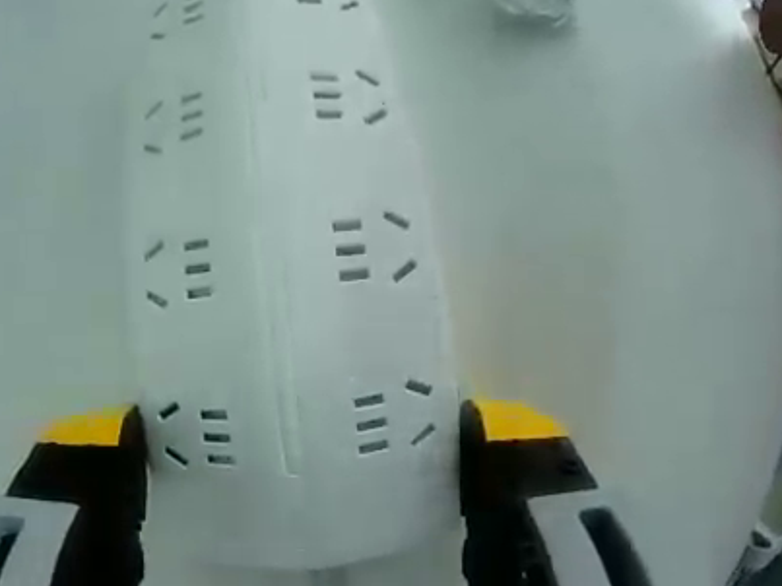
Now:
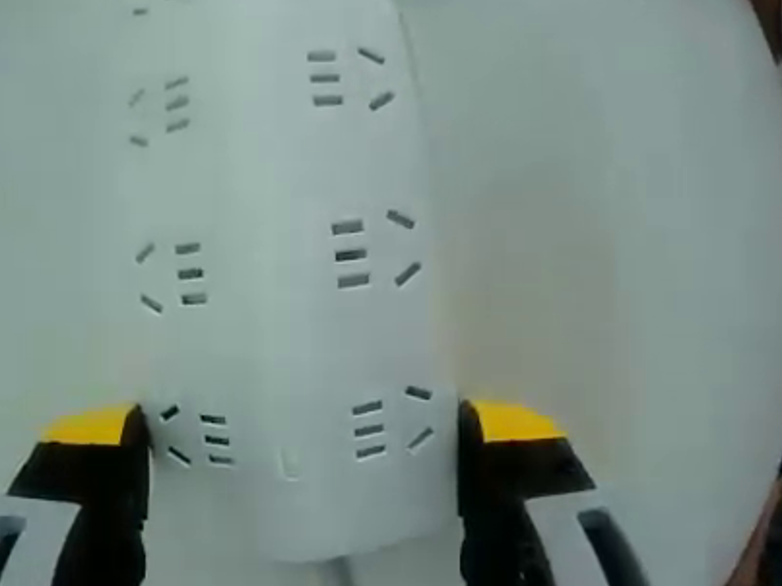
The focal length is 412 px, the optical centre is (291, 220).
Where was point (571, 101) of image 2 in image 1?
[609, 202]
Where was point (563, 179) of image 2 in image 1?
[586, 268]
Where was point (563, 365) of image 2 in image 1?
hidden
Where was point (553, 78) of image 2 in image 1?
[599, 177]
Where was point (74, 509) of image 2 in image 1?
on the gripper
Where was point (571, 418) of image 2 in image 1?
hidden
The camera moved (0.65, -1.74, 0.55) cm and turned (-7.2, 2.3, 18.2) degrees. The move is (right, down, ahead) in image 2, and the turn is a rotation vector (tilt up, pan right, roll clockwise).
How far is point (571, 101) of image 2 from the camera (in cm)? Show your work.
Same point in image 1: (609, 202)
Lens distortion: too large to triangulate
Depth ≈ 12.1 cm
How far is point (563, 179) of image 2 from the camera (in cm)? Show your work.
Same point in image 1: (586, 268)
Lens distortion: too large to triangulate
Depth ≈ 11.9 cm
